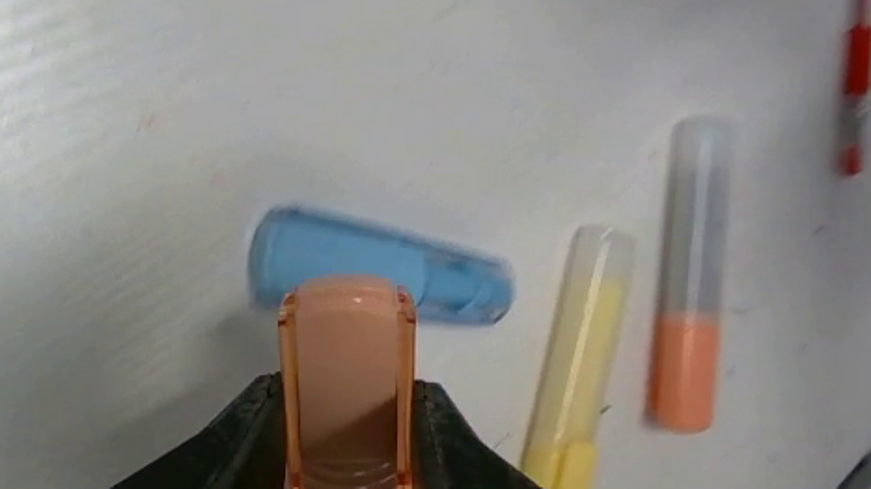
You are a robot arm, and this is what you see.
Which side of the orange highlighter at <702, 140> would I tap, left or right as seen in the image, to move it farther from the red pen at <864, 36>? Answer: Right
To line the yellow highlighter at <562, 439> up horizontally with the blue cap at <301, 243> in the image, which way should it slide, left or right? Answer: Left
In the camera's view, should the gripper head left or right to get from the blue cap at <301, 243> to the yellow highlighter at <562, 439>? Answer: Right
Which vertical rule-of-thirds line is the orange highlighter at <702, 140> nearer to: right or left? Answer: Right
